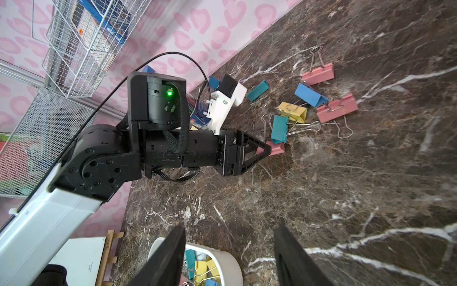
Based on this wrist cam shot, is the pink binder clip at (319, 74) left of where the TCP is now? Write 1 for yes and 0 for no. 0
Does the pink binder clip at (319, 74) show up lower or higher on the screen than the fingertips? The pink binder clip at (319, 74) is higher in the shot.
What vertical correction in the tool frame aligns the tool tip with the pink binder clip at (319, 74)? The pink binder clip at (319, 74) is 6.3cm up.
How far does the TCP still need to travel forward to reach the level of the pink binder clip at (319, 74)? Around 24.1cm forward.
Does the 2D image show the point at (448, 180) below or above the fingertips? The point at (448, 180) appears above the fingertips in the 2D image.
